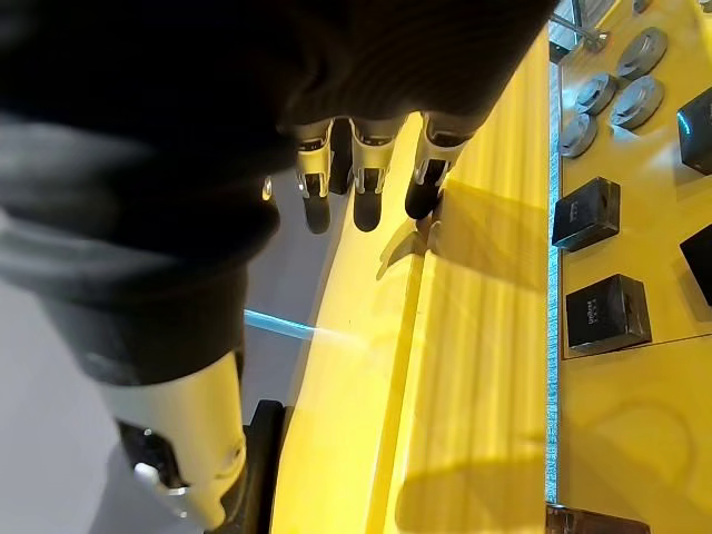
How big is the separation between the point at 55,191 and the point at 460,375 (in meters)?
0.103

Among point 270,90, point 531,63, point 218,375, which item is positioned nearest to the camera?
point 270,90

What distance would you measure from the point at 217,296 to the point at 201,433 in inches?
1.67

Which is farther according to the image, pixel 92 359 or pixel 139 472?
pixel 139 472

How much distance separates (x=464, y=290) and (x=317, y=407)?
158 millimetres

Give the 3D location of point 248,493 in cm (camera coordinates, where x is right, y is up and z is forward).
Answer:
(-10.1, -21.8, 34.3)

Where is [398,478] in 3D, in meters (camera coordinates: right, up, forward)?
(0.014, -0.056, 0.094)

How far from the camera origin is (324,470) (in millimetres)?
157

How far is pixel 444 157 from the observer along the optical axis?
0.334ft

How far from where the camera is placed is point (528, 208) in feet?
0.396

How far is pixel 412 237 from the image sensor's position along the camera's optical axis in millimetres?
125

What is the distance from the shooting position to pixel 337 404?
0.169m

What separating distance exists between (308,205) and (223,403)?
8.6 cm

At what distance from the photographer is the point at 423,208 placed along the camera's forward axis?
0.122 m

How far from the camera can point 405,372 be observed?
10.7 cm

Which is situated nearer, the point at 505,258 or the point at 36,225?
the point at 36,225

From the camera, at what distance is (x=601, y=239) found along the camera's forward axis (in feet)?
1.700

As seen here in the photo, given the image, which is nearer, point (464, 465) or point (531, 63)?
point (464, 465)

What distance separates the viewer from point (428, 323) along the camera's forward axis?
0.106 meters

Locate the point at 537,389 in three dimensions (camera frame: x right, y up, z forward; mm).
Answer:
(60, -35, 107)

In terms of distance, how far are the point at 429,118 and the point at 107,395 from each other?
9.8 cm

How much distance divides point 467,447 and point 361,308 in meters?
0.090

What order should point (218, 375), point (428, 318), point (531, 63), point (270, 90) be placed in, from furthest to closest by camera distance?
1. point (531, 63)
2. point (428, 318)
3. point (218, 375)
4. point (270, 90)
